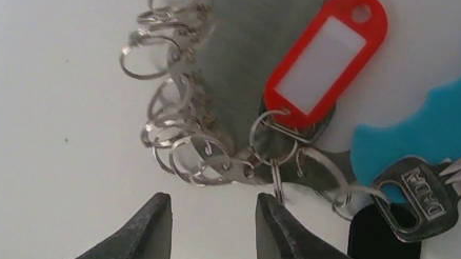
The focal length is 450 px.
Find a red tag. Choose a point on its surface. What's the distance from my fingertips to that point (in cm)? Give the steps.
Where the fingertips would meet: pixel (212, 200), depth ≈ 14.9 cm
Red tag: pixel (342, 38), depth ≈ 14.3 cm
Forward = object depth - fingertip depth = 14.3 - 14.9 = -0.6 cm
Right of the fingertips ≈ 4.1 cm
Down from the fingertips ≈ -5.2 cm
Total distance = √(forward² + right² + down²) = √((-0.6)² + 4.1² + (-5.2)²) = 6.6 cm
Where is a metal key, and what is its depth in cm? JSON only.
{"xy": [435, 184], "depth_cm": 13.5}
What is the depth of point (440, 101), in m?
0.134
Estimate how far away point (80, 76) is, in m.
0.197
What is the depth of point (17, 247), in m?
0.225
